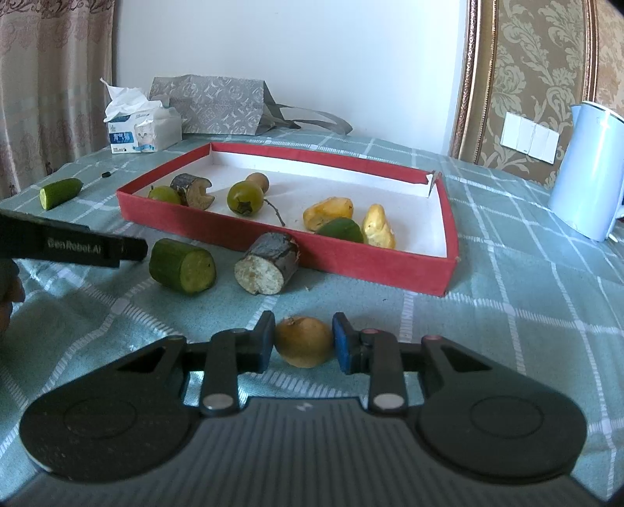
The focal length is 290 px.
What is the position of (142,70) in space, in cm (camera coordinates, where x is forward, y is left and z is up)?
(85.9, 63.5, 69.9)

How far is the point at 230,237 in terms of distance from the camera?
22.8 centimetres

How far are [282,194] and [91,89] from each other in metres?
1.12

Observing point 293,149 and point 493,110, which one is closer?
point 293,149

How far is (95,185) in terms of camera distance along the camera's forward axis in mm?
354

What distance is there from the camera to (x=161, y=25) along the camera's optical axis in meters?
0.75

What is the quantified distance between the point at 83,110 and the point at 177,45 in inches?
17.76

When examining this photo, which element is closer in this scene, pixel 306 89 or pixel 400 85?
pixel 400 85

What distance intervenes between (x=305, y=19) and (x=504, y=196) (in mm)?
705

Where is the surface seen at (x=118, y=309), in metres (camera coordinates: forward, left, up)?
(0.170, 0.129, -0.043)

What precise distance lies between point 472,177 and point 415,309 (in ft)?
1.34

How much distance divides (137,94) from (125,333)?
0.50m

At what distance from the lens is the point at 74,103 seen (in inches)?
29.27

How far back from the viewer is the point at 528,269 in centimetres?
23.8

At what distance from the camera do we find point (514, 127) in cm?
54.5

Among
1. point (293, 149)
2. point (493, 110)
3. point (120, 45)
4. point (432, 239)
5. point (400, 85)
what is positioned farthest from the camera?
point (120, 45)

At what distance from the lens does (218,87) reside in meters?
0.52

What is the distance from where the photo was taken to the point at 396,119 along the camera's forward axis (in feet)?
2.41

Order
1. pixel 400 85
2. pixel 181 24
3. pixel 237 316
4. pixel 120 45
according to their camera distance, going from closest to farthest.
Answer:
pixel 237 316, pixel 400 85, pixel 181 24, pixel 120 45

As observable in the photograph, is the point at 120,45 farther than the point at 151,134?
Yes

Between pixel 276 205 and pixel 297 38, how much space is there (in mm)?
679

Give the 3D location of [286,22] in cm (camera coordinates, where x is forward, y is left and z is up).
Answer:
(66.5, 5.1, 66.1)

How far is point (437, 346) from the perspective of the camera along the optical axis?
0.260 feet
